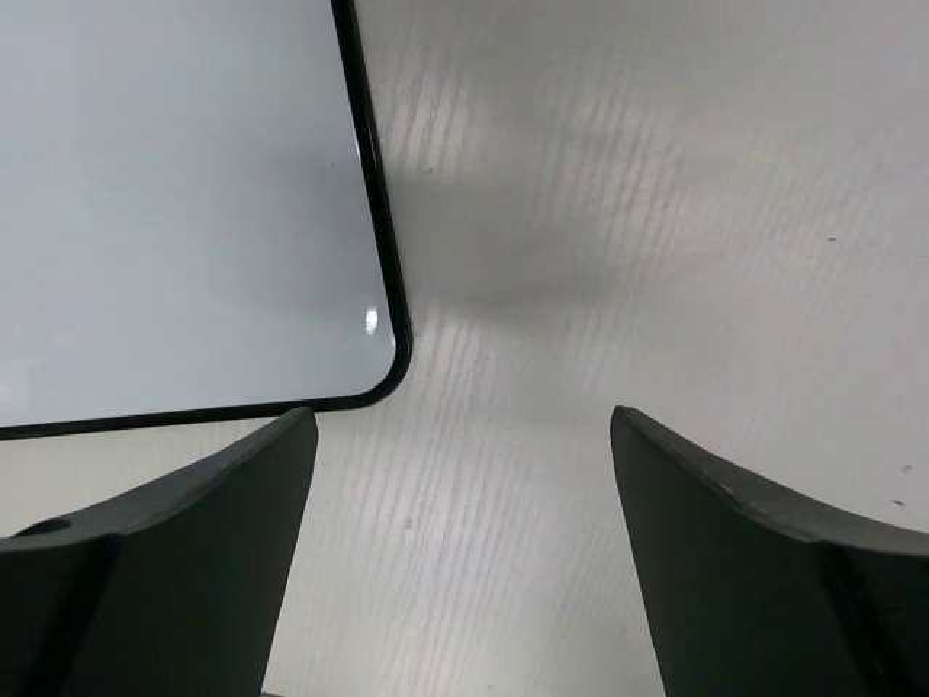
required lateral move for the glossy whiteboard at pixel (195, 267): left
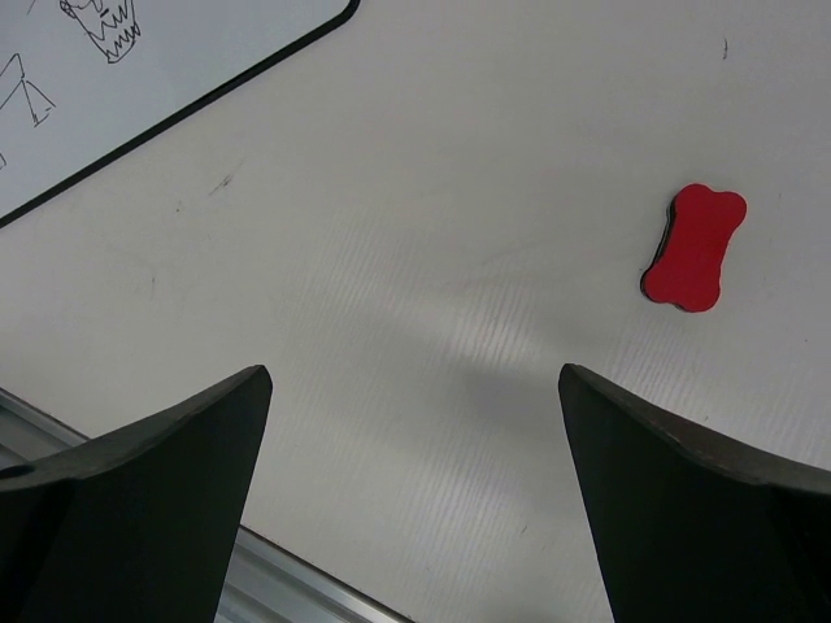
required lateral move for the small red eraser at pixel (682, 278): right
